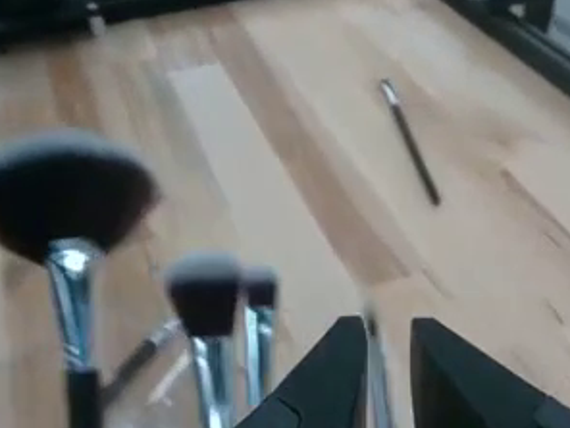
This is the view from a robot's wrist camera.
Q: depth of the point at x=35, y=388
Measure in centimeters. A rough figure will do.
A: 29cm
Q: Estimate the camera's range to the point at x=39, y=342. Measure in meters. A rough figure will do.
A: 0.31m
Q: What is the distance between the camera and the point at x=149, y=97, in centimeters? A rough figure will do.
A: 48cm
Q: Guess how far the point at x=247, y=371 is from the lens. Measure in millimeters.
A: 196mm
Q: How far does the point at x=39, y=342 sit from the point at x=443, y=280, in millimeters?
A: 208mm
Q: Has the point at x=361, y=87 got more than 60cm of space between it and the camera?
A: no
